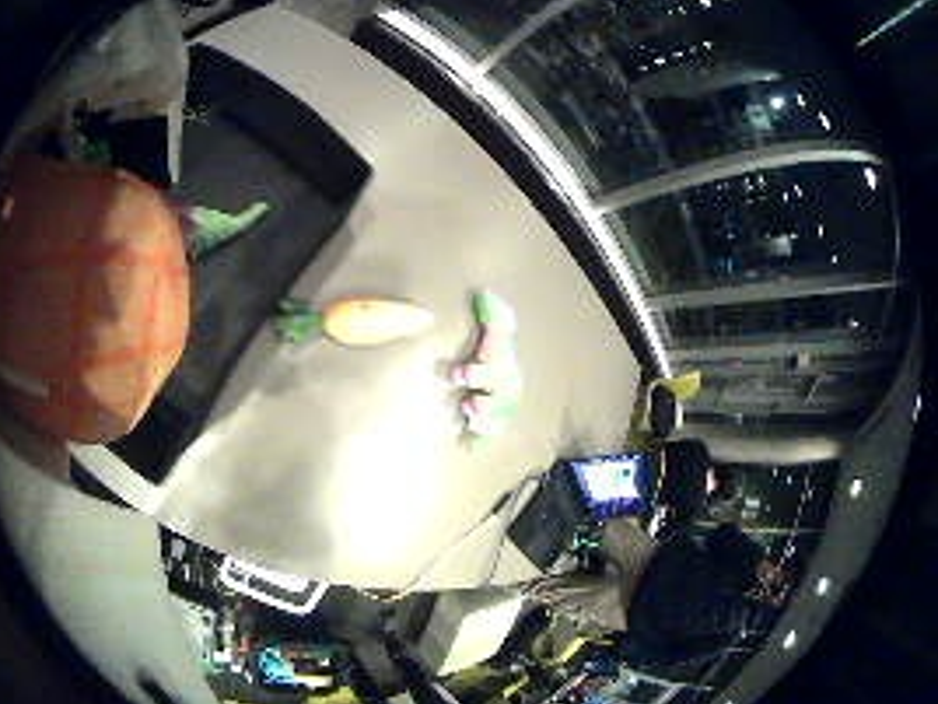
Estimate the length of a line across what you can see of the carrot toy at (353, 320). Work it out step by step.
True size ≈ 6.2 cm
Opposite edges: (353, 299), (353, 344)
Size in pixels = 344 - 299 = 45 px
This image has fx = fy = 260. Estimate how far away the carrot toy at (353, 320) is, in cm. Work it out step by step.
Distance from the camera = focal length * true size / size in pixels = 260 * 6.2 / 45 = 35.8 cm
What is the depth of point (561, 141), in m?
1.558
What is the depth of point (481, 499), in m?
0.505
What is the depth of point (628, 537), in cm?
83.6
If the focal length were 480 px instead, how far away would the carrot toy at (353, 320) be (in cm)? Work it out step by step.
Distance from the camera = focal length * true size / size in pixels = 480 * 6.2 / 45 = 66.1 cm
